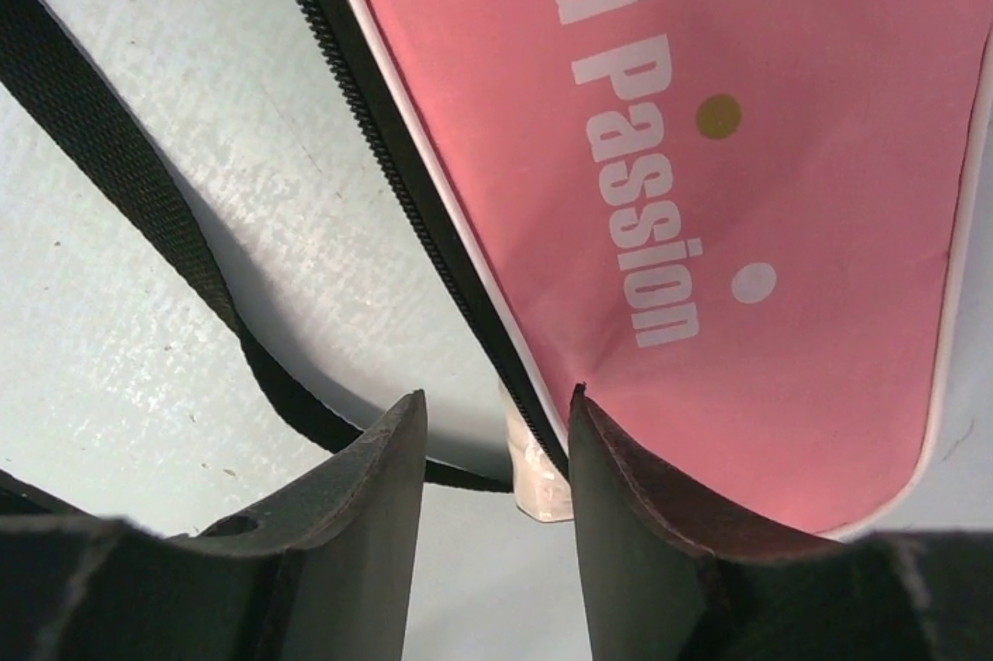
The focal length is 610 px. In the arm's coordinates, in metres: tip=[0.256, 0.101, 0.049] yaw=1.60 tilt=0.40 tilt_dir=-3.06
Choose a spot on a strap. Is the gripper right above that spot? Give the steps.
Strap: pixel (14, 35)
Going straight down, the gripper lands at: (499, 344)
Error right in the image ≈ -0.119 m
Error up in the image ≈ 0.081 m
Image right, in the arm's axes = (cos(yaw), sin(yaw)) = (cos(1.60), sin(1.60)) = (-0.029, 1.000)
Image up, in the arm's axes = (-sin(yaw), cos(yaw)) = (-1.000, -0.029)
Move = error right × image right + error up × image up = -0.119 × (-0.029, 1.000) + 0.081 × (-1.000, -0.029) = (-0.078, -0.121) m
New position = tip + move = (0.256, 0.101) + (-0.078, -0.121) = (0.178, -0.020) m
Length of the move = √((-0.078)² + (-0.121)²) = 0.144 m
Lined up (within 0.02 m)? 0.144 ≥ 0.02, so no
